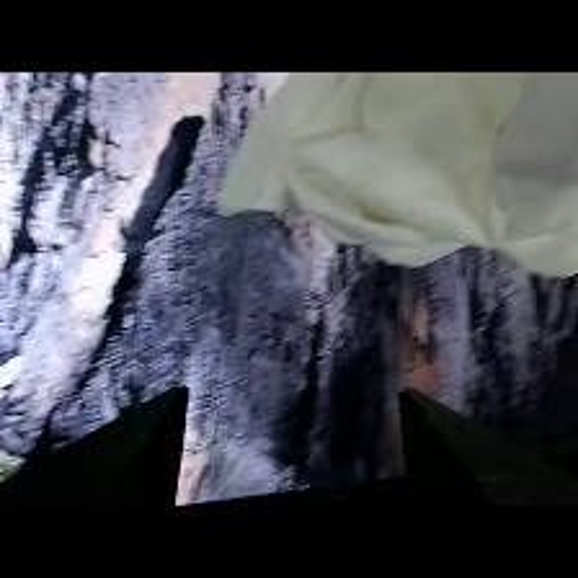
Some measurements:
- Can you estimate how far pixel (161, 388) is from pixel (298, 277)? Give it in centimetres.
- 12.3 centimetres
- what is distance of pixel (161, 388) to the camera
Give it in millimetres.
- 393 millimetres
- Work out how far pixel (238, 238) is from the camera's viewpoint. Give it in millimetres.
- 424 millimetres
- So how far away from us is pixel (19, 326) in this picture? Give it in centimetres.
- 36.5 centimetres
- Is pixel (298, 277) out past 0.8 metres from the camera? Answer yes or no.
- no
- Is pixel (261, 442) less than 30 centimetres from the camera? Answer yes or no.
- no
